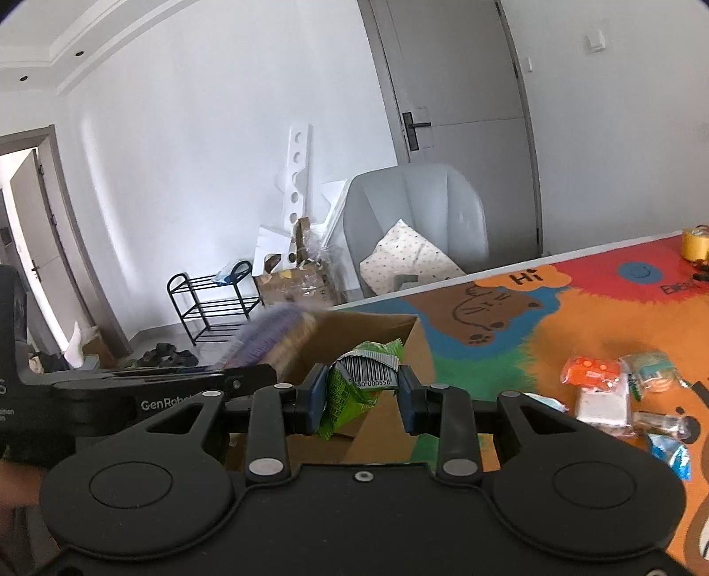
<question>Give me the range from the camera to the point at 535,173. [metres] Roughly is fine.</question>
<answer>1.8 metres</answer>
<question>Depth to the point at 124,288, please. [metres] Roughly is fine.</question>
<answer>2.1 metres</answer>
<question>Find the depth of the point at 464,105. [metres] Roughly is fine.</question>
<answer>1.6 metres</answer>
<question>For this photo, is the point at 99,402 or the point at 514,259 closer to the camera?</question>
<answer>the point at 99,402</answer>
